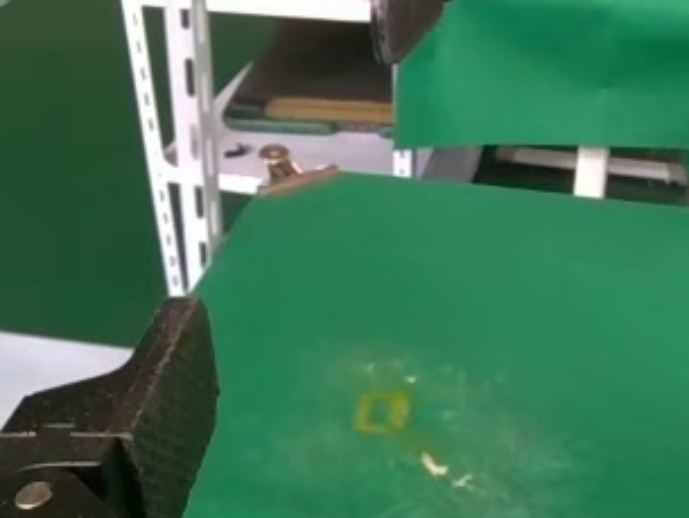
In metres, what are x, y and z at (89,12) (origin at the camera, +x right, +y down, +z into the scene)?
(-0.825, -0.808, 3.332)

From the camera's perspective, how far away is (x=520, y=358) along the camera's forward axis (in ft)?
2.092

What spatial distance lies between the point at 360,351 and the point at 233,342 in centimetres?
8.3

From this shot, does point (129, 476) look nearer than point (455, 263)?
Yes

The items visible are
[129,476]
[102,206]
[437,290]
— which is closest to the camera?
[129,476]

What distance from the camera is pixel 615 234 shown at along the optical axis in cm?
75.2

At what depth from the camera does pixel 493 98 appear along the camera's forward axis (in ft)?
4.412

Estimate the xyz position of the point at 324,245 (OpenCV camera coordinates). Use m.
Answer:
(-0.013, -0.010, 0.742)

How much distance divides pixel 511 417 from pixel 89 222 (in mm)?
1875

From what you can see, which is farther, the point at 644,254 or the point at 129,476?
the point at 644,254

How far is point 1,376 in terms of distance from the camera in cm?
81.1

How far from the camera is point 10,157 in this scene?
257.6cm

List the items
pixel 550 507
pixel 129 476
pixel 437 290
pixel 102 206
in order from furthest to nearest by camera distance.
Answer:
1. pixel 102 206
2. pixel 437 290
3. pixel 550 507
4. pixel 129 476

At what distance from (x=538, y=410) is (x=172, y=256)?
147.7cm

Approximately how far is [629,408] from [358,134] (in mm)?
1297

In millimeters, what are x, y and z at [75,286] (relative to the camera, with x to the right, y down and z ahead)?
(-556, 57, 2136)

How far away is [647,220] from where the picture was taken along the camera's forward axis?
2.523 feet

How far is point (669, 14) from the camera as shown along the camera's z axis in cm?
124.4

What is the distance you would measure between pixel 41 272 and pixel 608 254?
5.487 feet

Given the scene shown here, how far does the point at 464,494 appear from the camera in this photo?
21.58 inches

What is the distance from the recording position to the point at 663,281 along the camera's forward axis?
705 mm

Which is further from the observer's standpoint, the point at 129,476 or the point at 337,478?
the point at 337,478

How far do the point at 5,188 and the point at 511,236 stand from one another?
1.936 meters
